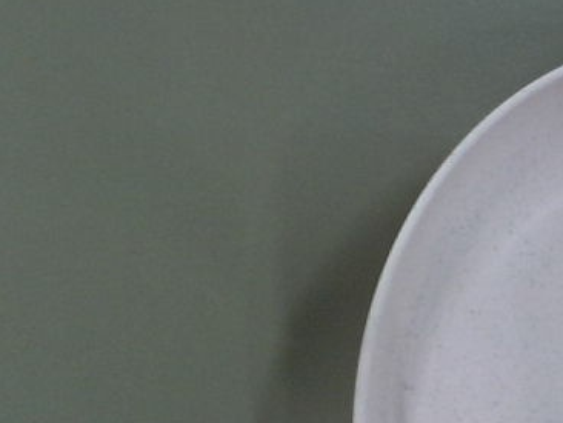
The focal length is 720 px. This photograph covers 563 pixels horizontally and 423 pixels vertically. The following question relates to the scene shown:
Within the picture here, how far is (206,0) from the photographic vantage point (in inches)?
8.60

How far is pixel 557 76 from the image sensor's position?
0.666 ft

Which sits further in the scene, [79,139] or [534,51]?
[534,51]

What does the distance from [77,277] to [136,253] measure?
0.057 ft

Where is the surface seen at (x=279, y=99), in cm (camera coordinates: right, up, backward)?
(-0.1, 3.5, -21.9)

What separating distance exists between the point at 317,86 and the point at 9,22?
94 mm

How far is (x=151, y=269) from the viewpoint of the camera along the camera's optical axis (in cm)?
20.9

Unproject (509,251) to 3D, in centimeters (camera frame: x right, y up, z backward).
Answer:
(6.9, -1.2, -21.8)

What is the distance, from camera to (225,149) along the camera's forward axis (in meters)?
0.215

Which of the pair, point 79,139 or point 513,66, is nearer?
point 79,139

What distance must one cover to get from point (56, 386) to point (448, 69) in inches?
6.01

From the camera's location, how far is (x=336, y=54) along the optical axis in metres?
0.223

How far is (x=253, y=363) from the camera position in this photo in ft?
0.695

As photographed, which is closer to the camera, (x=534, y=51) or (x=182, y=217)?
(x=182, y=217)

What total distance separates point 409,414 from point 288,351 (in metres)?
0.039

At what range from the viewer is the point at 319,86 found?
0.726 ft

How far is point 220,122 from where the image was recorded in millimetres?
215

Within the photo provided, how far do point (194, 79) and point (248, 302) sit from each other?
69mm

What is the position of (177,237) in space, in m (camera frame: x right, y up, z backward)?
(-0.030, -0.008, -0.211)

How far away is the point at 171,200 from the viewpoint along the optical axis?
212 millimetres
